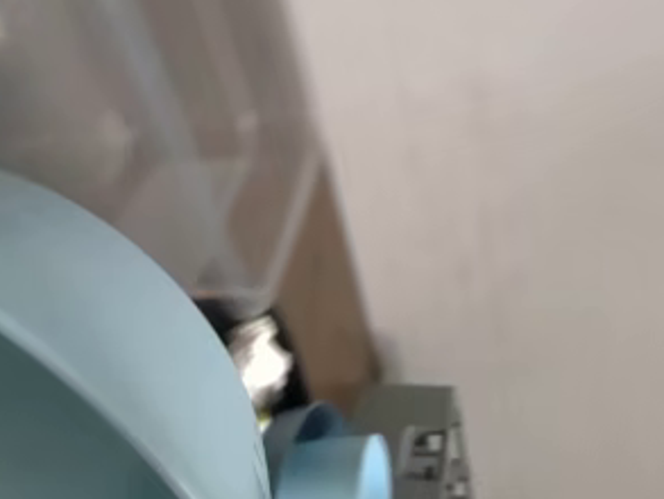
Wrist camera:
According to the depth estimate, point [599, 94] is 64.7 centimetres from the camera.
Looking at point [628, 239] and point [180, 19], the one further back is point [628, 239].
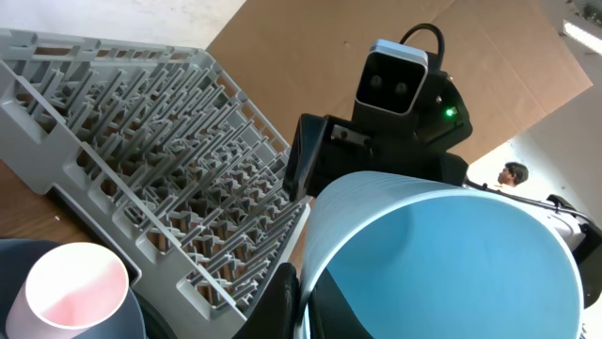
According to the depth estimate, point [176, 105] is 60.2 centimetres from the camera.
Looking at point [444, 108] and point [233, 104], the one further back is point [233, 104].
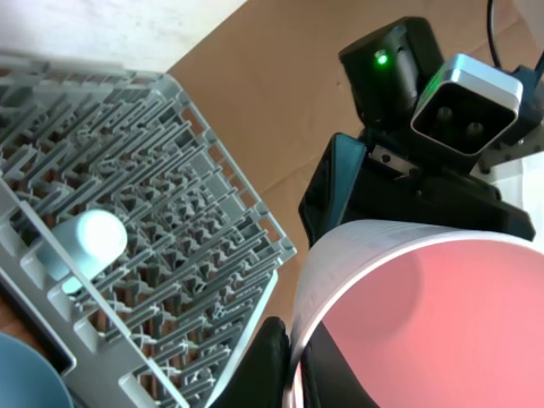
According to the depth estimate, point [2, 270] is 36.4 centimetres from the camera.
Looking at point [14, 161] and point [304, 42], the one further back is point [304, 42].
